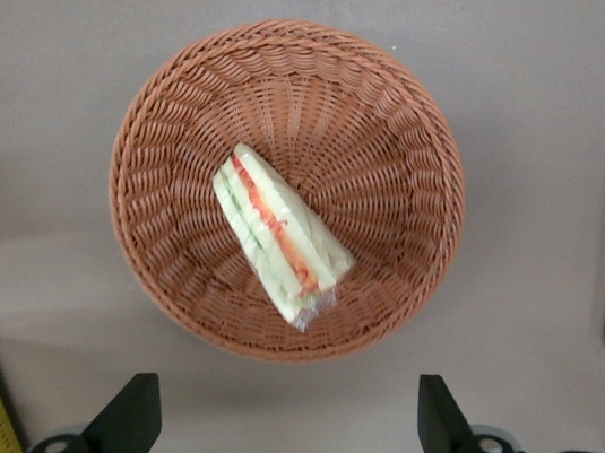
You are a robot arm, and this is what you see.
Please say whether the sandwich appears left or right of the round reddish-brown basket at pixel <413, 189> in the photo. Return JSON. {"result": "left"}
Suppose the gripper extends 20 centimetres forward. Do the fingertips end up short of the point level with the round reddish-brown basket at pixel <413, 189>? Return JSON. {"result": true}
